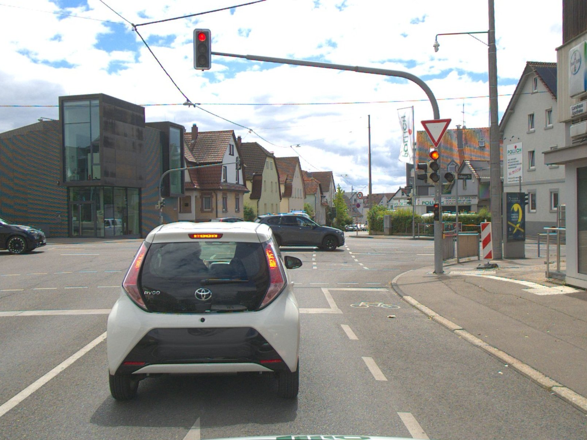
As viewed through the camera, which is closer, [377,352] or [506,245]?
[377,352]

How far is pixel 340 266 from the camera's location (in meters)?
19.2

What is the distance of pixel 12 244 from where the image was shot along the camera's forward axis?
80.5 ft

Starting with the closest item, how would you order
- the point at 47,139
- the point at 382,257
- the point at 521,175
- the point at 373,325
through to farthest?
the point at 373,325 < the point at 382,257 < the point at 521,175 < the point at 47,139

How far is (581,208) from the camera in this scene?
11340 mm

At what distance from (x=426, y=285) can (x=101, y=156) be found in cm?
3345

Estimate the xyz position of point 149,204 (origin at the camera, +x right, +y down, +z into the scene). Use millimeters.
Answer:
(-11857, -1224, 48661)

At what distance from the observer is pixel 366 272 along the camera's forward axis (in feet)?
56.6

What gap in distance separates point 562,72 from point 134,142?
1504 inches

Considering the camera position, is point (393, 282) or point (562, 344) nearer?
point (562, 344)

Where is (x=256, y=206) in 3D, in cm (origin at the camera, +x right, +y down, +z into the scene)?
(-466, -155, 7486)

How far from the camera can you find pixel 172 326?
4.76 m

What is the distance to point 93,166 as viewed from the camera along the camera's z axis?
41888 millimetres

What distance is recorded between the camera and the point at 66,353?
6.84 meters

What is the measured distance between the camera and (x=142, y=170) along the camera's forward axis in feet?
153

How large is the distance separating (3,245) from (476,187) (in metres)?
42.3

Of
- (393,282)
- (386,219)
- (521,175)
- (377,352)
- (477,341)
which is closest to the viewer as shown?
(377,352)

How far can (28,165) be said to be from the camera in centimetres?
4398

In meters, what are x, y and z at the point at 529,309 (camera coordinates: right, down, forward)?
(3.77, 1.36, 9.47)

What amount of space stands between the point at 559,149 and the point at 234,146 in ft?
186

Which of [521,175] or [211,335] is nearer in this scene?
[211,335]

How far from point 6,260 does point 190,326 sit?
66.1 ft

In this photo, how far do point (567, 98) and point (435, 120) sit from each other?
16.1 feet
